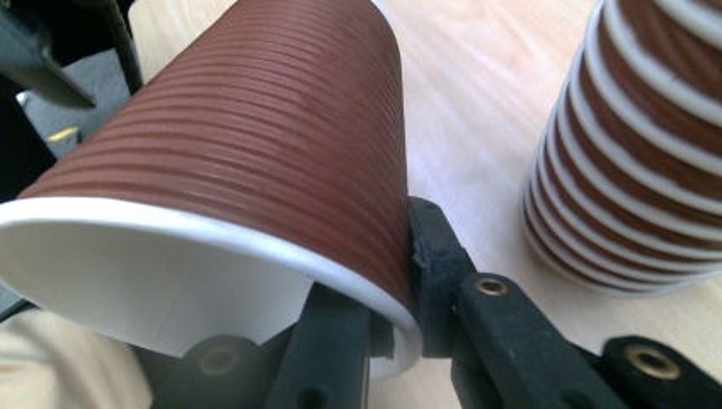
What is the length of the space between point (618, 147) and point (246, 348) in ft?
0.37

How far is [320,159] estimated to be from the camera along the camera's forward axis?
7.3cm

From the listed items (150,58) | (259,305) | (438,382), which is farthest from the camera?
(150,58)

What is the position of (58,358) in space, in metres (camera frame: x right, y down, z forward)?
(-0.173, 0.088, 0.210)

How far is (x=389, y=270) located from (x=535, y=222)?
13.1cm

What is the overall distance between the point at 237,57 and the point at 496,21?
0.788ft

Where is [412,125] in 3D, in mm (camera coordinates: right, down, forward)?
(34, -50, 237)

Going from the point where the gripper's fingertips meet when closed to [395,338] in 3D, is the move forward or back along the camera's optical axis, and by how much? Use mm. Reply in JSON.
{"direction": "back", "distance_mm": 33}

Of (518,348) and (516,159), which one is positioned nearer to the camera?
(518,348)

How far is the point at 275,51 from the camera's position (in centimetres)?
8.7

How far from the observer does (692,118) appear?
0.277ft

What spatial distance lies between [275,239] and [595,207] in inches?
4.78

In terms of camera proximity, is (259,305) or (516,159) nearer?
(259,305)

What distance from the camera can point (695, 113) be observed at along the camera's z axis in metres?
0.08

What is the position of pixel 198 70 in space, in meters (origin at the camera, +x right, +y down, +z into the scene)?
(-0.036, -0.029, 0.081)

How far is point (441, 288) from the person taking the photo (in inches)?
3.00

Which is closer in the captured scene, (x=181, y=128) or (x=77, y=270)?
(x=181, y=128)

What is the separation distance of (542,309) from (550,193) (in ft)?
0.19

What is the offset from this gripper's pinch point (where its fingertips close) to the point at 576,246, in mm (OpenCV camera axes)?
(82, 11, 43)

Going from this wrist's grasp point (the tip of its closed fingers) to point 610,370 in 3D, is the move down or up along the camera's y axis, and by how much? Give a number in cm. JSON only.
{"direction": "down", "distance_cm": 1.9}

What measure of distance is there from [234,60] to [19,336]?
251mm

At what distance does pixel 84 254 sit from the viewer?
0.309 feet

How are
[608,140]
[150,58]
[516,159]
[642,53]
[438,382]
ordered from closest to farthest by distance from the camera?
[642,53]
[608,140]
[438,382]
[516,159]
[150,58]

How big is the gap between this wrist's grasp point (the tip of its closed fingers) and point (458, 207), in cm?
10.4

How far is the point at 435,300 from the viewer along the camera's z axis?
3.00 inches

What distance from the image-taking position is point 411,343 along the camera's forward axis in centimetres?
7.8

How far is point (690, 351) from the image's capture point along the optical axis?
15.7cm
